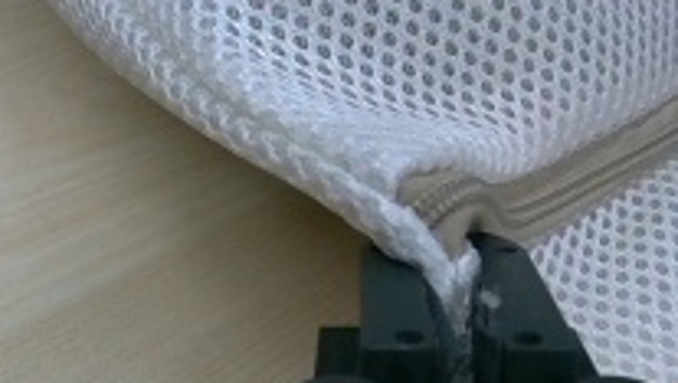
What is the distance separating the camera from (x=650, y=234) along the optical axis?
0.543 ft

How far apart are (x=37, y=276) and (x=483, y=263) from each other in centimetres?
11.4

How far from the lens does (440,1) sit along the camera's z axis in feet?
0.525

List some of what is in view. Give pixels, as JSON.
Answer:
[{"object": "white mesh fabric bag", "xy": [473, 18]}]

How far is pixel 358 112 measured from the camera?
0.139m

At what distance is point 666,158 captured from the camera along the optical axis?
178 mm

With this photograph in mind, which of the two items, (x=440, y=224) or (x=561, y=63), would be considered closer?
(x=440, y=224)

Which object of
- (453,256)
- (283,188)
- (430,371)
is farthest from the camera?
(283,188)

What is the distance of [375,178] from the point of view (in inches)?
4.27

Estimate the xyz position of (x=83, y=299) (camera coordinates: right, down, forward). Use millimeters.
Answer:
(-60, 26, 169)

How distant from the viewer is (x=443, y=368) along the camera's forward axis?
0.085 meters

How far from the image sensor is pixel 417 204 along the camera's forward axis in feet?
0.363

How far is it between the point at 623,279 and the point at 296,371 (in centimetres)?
7.9

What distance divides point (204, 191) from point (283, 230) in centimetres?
2.5

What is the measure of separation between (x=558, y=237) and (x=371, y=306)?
84 mm

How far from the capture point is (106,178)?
196mm

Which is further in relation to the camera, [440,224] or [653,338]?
[653,338]

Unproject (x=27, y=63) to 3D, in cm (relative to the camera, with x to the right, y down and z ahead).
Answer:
(-9.3, -3.8, 22.2)
